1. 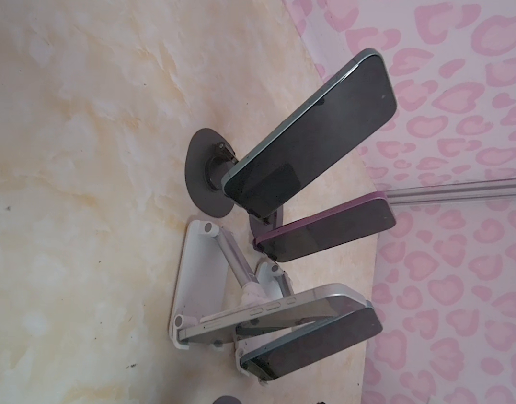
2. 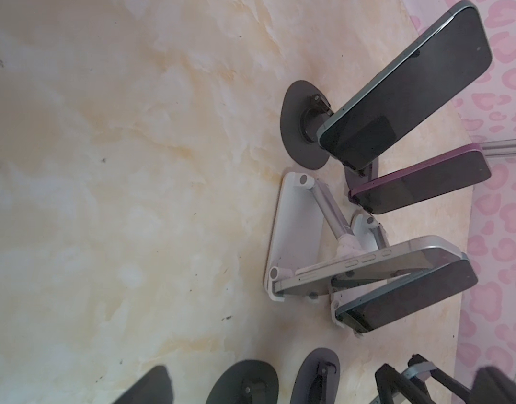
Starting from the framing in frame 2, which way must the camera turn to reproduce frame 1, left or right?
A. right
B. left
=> A
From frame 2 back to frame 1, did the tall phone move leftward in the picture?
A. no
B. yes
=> B
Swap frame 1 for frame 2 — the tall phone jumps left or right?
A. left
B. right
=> B
